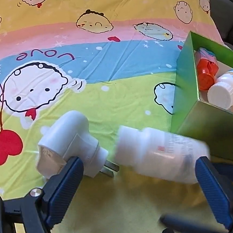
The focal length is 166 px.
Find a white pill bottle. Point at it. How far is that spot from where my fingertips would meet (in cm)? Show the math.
Where the fingertips would meet: at (141, 158), depth ~ 13.1 cm
White pill bottle: at (160, 155), depth ~ 13.9 cm
Forward = object depth - fingertip depth = 13.9 - 13.1 = 0.8 cm
Right of the fingertips ~ 1.6 cm
Down from the fingertips ~ 0.0 cm
Straight-line distance = sqrt(forward**2 + right**2 + down**2) = sqrt(0.8**2 + 1.6**2 + 0.0**2) = 1.8 cm
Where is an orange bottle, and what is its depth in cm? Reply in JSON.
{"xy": [206, 72], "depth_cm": 24.0}
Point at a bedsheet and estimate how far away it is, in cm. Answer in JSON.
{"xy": [87, 68], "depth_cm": 24.0}
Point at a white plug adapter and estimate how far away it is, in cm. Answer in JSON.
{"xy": [71, 145], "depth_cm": 11.3}
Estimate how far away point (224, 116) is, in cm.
13.9
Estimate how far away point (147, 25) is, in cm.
41.8
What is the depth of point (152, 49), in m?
0.326
